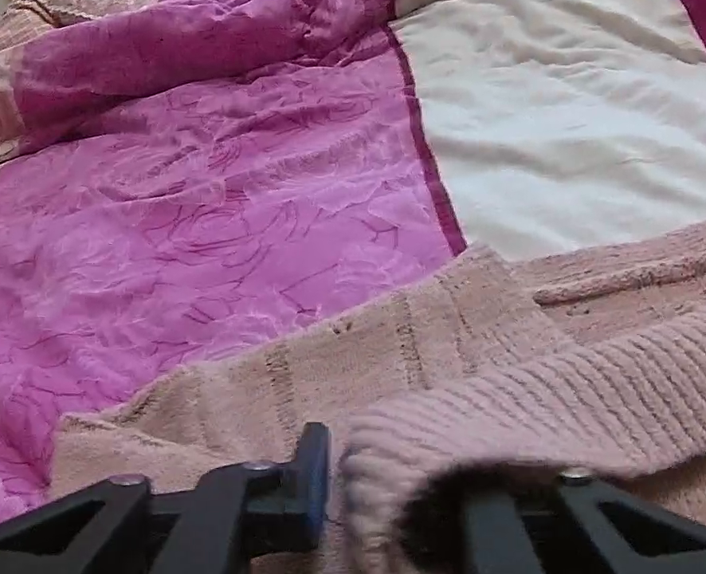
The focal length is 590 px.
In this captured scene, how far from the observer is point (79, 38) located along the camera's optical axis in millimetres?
501

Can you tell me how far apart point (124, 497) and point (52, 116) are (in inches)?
21.88

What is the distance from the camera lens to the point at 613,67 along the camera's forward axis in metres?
0.42

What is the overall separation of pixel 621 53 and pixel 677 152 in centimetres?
18.4

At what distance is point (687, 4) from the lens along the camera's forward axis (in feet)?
1.46

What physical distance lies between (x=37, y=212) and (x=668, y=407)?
1.436 feet

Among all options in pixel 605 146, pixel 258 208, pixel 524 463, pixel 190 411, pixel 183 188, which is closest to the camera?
pixel 524 463

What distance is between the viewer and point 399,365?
0.20 metres

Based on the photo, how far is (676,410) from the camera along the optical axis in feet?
0.39

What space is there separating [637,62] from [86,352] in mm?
441

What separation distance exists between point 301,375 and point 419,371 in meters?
0.04

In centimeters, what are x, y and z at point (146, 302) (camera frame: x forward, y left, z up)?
(27.6, 9.9, -0.7)

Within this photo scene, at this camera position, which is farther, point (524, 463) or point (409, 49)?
point (409, 49)

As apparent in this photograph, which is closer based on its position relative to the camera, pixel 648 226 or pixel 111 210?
pixel 648 226

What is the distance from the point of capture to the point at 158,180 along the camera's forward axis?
40.4 centimetres

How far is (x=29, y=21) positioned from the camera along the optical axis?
2.377 ft

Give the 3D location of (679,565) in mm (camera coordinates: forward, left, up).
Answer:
(63, -42, -36)

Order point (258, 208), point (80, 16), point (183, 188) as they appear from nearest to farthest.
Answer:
1. point (258, 208)
2. point (183, 188)
3. point (80, 16)

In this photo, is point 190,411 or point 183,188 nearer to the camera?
point 190,411

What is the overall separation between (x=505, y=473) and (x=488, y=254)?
0.482ft

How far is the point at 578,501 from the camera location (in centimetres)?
8.6

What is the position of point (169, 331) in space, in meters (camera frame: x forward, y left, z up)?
(0.256, 0.081, -0.019)

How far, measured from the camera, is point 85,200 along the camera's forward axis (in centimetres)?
40.4
